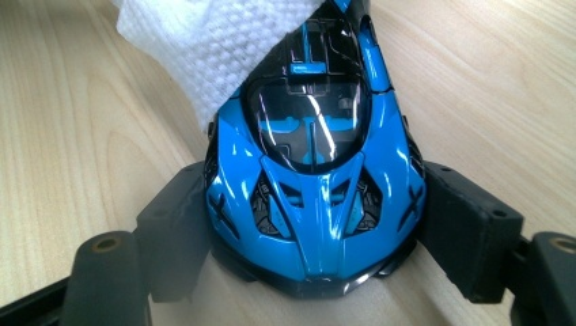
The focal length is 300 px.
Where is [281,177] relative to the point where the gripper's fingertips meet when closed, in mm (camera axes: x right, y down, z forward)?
(-10, -5, -35)

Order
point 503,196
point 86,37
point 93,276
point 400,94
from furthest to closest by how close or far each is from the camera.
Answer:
point 86,37, point 400,94, point 503,196, point 93,276

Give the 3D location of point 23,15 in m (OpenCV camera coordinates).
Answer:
(-0.151, -0.085, 0.169)

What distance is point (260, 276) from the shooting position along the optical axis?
0.077m

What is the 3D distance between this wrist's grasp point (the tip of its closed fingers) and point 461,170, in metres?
0.061

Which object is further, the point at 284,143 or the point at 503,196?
the point at 503,196

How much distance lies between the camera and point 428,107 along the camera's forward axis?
0.437 feet

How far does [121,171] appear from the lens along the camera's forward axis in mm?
118

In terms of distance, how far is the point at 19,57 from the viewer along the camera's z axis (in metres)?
0.151

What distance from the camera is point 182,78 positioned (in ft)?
0.340

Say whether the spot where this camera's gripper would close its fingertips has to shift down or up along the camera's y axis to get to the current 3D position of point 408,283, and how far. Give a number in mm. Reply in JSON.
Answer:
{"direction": "down", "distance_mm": 31}

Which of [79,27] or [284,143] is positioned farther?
[79,27]

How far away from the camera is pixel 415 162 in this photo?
8.0cm

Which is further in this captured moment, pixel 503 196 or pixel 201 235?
pixel 503 196

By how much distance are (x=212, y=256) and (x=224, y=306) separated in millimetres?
16

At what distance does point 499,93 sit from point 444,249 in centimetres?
10.1

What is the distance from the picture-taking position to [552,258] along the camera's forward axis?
0.182 ft

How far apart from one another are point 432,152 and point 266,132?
78 millimetres

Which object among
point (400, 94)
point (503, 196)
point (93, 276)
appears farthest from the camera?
point (400, 94)

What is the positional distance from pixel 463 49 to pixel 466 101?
37 mm

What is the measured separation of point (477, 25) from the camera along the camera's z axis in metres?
0.162

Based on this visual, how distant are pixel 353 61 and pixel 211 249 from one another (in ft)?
0.233

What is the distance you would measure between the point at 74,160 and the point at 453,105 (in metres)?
0.166

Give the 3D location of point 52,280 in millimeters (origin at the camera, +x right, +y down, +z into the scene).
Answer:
(-78, 39, 97)

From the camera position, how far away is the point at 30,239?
4.10 inches

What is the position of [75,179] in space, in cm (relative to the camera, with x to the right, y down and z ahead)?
(-8.4, 0.6, 11.6)

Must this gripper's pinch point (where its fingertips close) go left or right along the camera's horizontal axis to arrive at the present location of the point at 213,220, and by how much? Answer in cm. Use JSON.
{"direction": "left", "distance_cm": 2.8}
